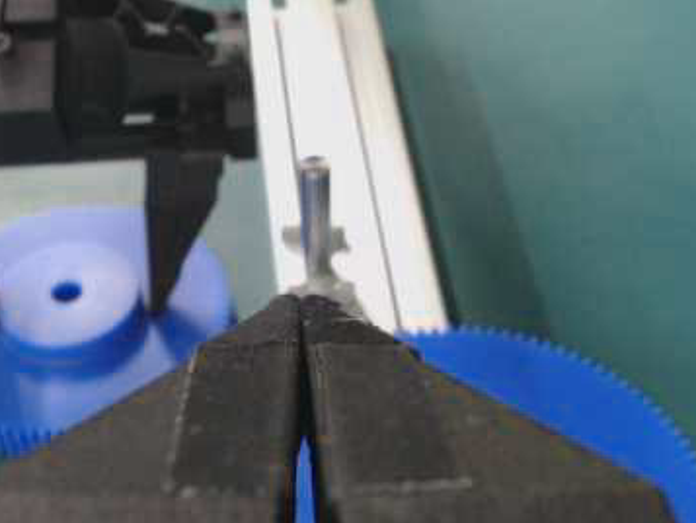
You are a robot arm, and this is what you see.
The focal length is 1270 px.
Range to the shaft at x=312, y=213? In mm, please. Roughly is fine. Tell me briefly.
The shaft at x=312, y=213 sits about 484 mm away.

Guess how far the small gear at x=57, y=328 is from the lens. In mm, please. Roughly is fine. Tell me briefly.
The camera is 465 mm from the small gear at x=57, y=328.

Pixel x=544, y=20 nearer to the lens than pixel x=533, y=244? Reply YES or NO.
NO

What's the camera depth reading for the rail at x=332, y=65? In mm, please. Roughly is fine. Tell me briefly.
Looks like 600 mm.

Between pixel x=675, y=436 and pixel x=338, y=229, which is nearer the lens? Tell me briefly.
The nearer one is pixel x=675, y=436.

